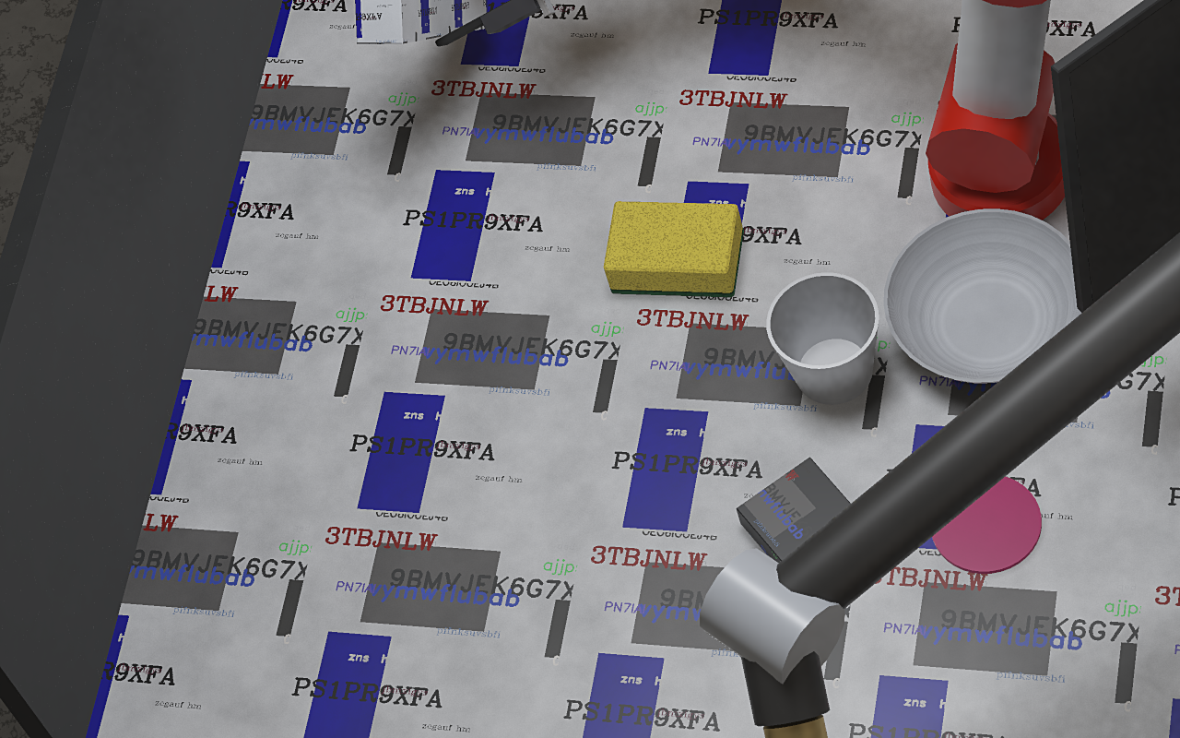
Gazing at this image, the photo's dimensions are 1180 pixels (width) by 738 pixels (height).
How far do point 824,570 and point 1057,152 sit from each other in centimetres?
58.1

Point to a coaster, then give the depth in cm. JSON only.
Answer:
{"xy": [993, 530], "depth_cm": 263.7}

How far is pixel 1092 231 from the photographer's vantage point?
2.49m

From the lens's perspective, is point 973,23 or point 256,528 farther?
point 256,528

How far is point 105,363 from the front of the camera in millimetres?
2686

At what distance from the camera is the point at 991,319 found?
2.73 metres

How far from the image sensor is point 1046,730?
2.55 meters

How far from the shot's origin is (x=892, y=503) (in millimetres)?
2331

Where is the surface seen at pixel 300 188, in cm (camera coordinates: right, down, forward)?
(-24.9, -15.5, 293.1)

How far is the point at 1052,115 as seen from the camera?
2.83 m

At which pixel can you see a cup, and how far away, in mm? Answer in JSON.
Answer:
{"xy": [826, 335], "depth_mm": 2749}

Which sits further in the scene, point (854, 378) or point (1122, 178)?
point (854, 378)

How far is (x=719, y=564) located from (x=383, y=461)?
0.30 meters

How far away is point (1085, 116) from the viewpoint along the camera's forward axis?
2371 millimetres

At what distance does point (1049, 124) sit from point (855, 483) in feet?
1.15

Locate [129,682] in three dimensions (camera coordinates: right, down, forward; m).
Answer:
(-0.366, 0.249, 2.709)

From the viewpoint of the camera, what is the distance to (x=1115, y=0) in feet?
9.45

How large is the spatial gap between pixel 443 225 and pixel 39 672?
54.4 centimetres
